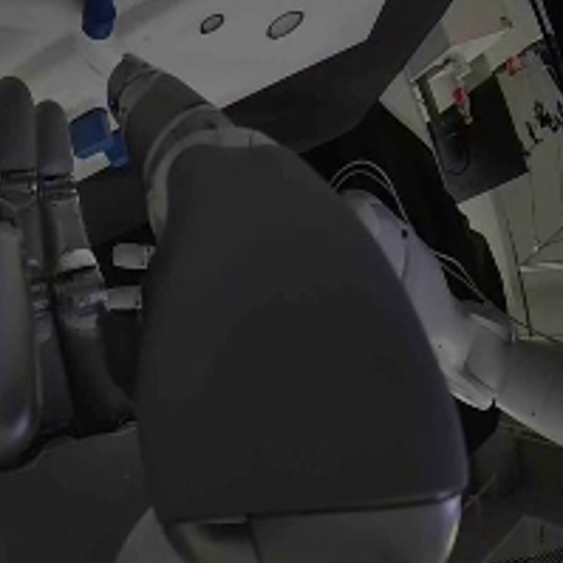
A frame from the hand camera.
If I'm looking through this camera, how far away is the spot at pixel x=352, y=46 (metres)?
Answer: 0.31 metres
What is the depth value of the spot at pixel x=459, y=131 (metres)?
Answer: 1.82 metres
Straight-line distance, the spot at pixel x=459, y=66 to the spot at pixel x=459, y=131 (metres)?
Answer: 0.25 metres
Depth reading at the spot at pixel x=366, y=74 (metres)?
Answer: 0.42 metres
